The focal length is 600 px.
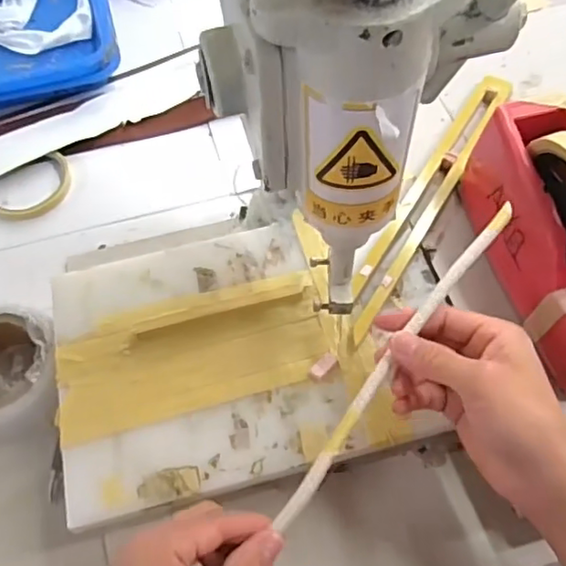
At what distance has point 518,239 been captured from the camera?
1.394ft

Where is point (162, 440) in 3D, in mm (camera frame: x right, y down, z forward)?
(-84, 110, 416)

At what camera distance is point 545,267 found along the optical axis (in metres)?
0.408

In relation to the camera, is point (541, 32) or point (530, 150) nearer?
point (530, 150)

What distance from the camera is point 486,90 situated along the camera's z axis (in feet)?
1.825

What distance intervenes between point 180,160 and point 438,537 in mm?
423

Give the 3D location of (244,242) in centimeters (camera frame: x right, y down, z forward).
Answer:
(-3.2, -3.4, 49.3)

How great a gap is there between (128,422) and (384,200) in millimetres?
242

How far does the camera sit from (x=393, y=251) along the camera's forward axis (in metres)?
0.480

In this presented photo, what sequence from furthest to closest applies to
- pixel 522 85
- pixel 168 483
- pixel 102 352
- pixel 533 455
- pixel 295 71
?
1. pixel 522 85
2. pixel 102 352
3. pixel 168 483
4. pixel 533 455
5. pixel 295 71

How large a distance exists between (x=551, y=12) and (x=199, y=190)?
415mm

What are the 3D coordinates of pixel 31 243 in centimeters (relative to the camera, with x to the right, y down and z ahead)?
(-24.2, -3.8, 57.5)

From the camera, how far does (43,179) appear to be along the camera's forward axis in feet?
1.985

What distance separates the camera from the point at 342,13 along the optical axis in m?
0.218

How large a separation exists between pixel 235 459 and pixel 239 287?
0.438ft

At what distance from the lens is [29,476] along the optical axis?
45.3cm

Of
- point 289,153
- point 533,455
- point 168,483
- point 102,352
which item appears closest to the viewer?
point 289,153

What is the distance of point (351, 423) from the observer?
14.30 inches

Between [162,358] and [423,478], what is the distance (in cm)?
21.8

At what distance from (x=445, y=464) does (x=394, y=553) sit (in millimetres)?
78

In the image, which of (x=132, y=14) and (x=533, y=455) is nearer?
(x=533, y=455)

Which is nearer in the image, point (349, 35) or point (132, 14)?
point (349, 35)

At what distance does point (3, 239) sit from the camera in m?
0.577
